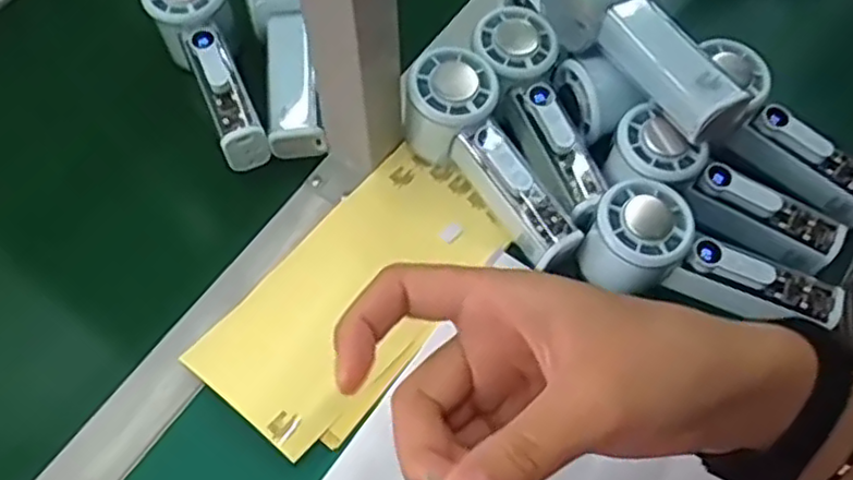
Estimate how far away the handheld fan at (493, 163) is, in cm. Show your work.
Opposite edges: (423, 55), (541, 270)
True span ~ 16.0 cm
Span in the image = sqrt((541 - 423)**2 + (270 - 55)**2) = 245 px
Focal length ~ 720 px
Distance from the camera = focal length * true span / span in the image = 720 * 16.0 / 245 = 47.0 cm
